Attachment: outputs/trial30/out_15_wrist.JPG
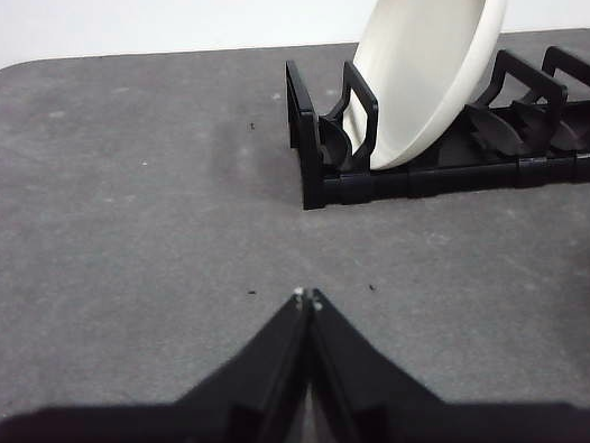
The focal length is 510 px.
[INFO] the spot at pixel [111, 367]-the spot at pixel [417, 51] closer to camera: The spot at pixel [111, 367].
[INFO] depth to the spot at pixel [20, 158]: 47.5 cm.
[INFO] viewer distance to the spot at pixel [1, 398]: 25.8 cm.
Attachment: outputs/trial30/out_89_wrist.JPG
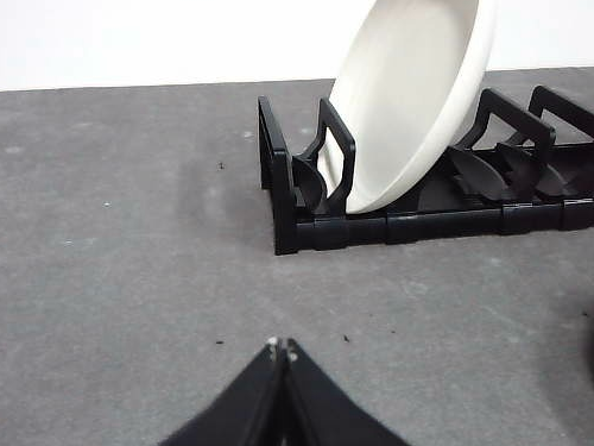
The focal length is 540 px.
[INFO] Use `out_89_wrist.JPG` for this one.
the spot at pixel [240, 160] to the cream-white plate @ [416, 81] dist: 19.1 cm.
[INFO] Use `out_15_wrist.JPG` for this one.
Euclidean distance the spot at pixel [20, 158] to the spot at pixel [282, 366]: 46.5 cm.
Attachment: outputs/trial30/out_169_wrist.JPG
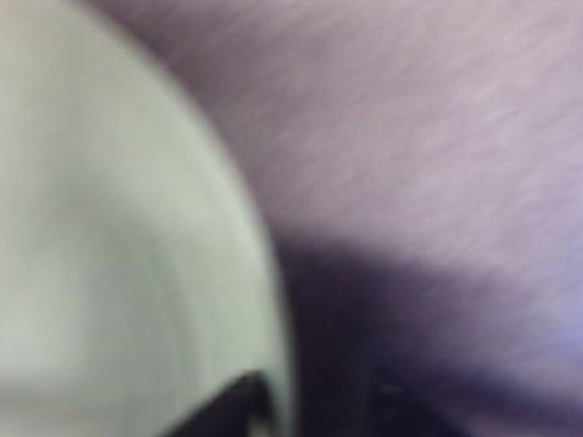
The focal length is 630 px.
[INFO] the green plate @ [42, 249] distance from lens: 15.0 cm.
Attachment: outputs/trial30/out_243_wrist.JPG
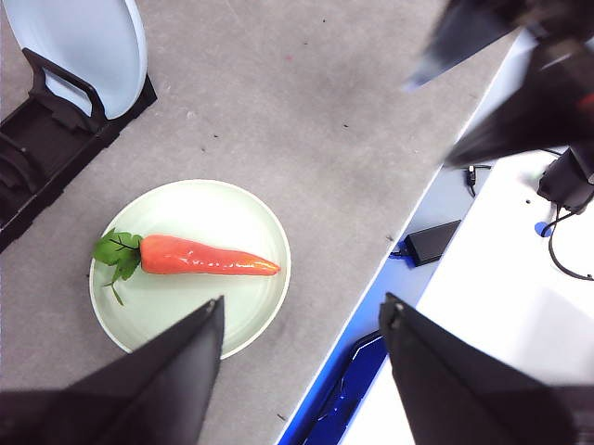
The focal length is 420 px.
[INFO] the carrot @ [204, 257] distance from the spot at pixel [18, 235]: 21.6 cm.
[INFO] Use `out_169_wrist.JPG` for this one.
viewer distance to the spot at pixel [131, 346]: 14.5 cm.
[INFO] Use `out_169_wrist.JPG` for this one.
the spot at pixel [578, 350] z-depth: 12.9 cm.
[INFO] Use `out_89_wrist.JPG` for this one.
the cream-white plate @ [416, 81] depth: 41.2 cm.
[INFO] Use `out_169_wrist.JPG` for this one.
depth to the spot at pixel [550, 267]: 13.2 cm.
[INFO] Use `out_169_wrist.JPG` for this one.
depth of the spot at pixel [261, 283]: 12.9 cm.
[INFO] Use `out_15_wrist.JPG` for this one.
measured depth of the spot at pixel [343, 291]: 30.9 cm.
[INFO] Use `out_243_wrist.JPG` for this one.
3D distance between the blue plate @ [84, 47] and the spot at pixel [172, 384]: 50.6 cm.
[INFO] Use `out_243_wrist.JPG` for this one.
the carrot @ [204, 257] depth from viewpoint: 42.5 cm.
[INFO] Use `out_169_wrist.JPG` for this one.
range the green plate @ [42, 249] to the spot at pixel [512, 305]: 10.8 cm.
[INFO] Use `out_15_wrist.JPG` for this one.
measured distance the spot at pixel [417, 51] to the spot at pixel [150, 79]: 36.5 cm.
